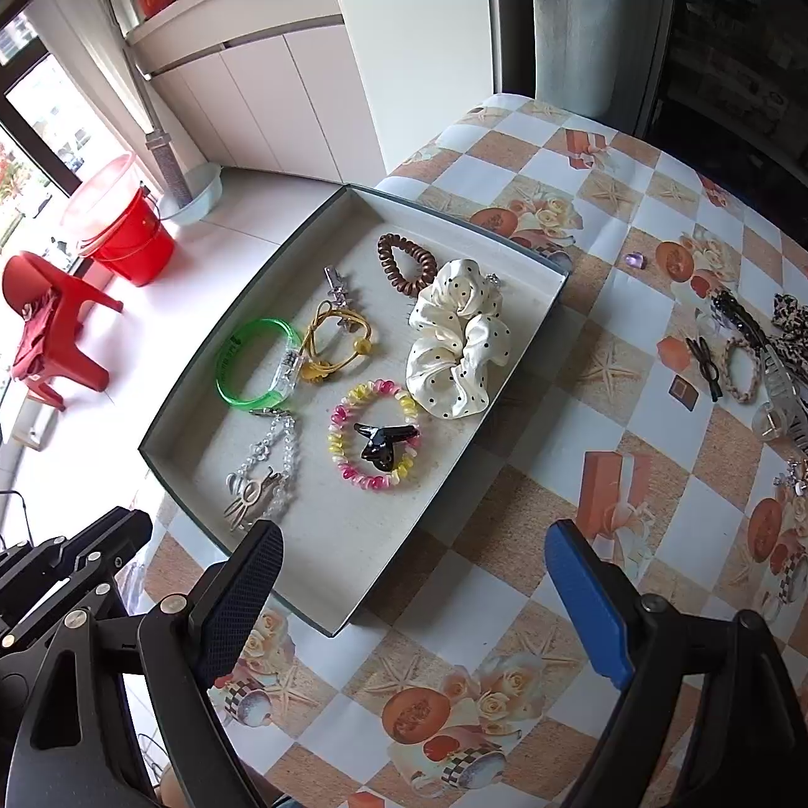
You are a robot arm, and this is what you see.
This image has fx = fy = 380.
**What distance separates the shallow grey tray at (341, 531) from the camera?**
It's 24.8 cm away.

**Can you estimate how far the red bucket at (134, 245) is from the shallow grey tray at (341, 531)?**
Estimated: 140.1 cm.

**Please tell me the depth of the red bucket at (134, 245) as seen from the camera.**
Looks like 99.1 cm.

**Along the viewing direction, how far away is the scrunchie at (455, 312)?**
25.2 cm, roughly.

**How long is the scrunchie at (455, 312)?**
10.1 cm end to end.

